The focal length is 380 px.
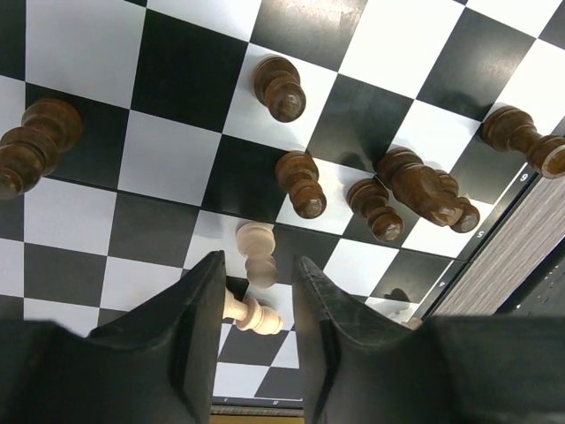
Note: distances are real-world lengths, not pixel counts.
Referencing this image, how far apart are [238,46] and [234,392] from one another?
0.193 metres

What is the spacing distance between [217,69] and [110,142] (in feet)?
0.148

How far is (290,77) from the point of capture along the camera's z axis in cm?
11.2

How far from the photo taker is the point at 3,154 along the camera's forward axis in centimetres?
9.1

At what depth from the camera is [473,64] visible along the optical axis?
137mm

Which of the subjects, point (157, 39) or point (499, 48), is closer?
point (157, 39)

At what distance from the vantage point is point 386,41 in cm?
12.7

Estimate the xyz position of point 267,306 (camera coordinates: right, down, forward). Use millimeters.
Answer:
(-7, 46, 184)

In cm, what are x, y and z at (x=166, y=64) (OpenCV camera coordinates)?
(-3.7, -4.7, 11.9)

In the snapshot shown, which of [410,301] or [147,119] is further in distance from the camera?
[410,301]

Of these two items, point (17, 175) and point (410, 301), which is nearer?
point (17, 175)

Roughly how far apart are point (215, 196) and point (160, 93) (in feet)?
0.144

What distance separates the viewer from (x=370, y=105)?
0.454ft

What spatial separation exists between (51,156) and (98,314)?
0.317ft

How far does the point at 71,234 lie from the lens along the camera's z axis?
0.481 feet

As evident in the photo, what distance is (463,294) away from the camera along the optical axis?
236 mm

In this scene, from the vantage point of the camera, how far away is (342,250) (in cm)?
17.5
